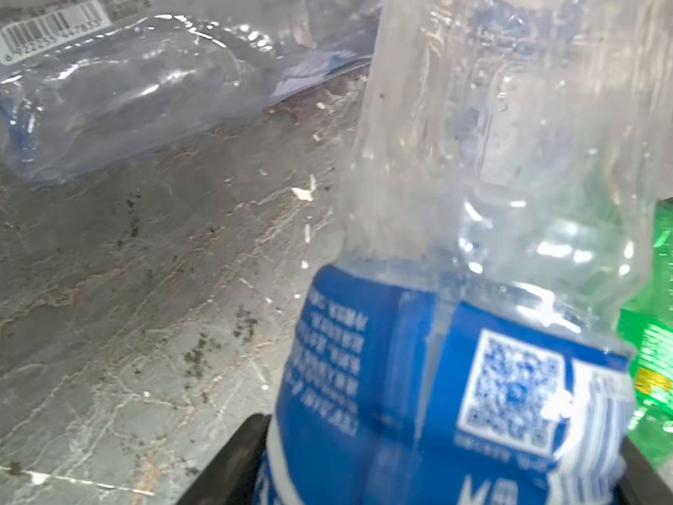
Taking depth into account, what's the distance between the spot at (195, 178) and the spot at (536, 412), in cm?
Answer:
They're about 18.3cm apart.
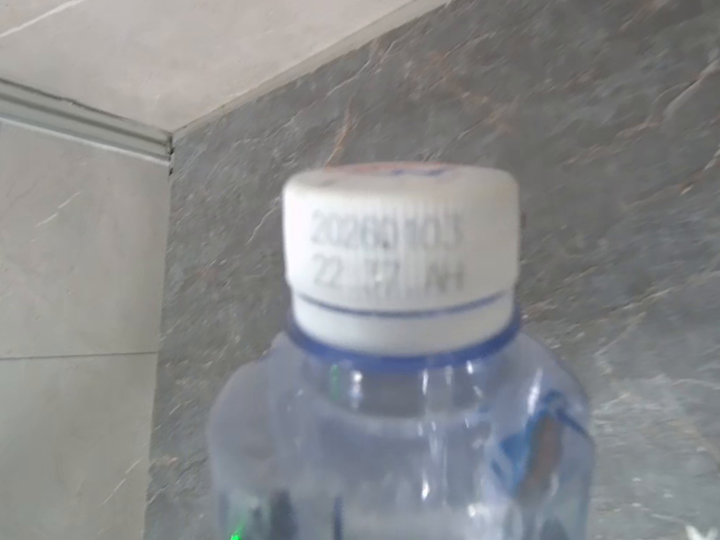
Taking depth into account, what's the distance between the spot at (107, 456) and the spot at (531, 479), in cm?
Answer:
They're about 60.3cm apart.
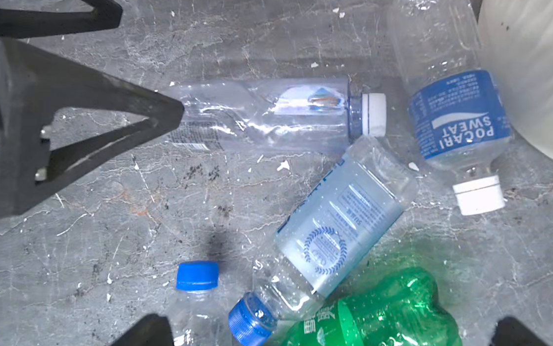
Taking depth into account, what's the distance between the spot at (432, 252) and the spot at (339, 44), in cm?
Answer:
They're about 18.6cm apart.
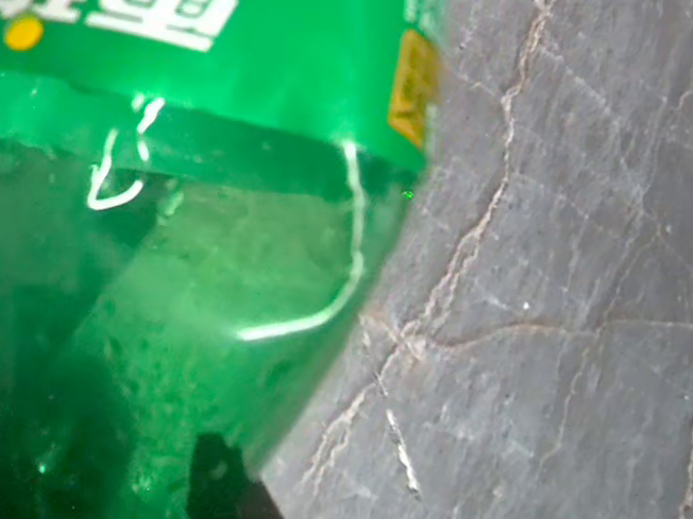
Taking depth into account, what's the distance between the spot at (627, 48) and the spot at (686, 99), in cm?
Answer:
They're about 2.0cm apart.
